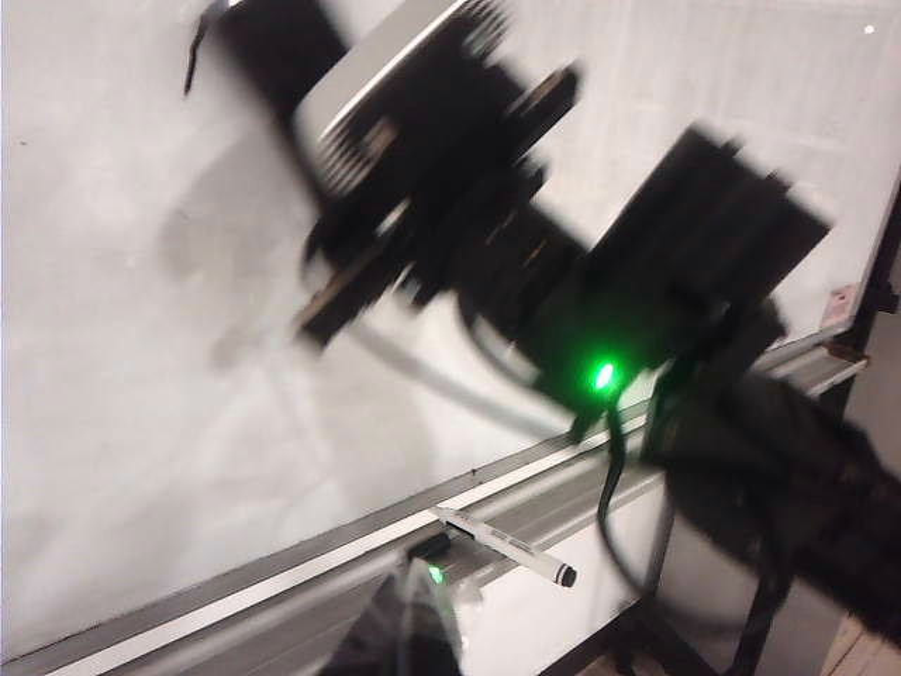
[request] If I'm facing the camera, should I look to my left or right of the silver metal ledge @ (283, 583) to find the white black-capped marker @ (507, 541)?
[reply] left
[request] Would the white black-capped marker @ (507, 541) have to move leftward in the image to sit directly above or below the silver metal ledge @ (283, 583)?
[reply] yes
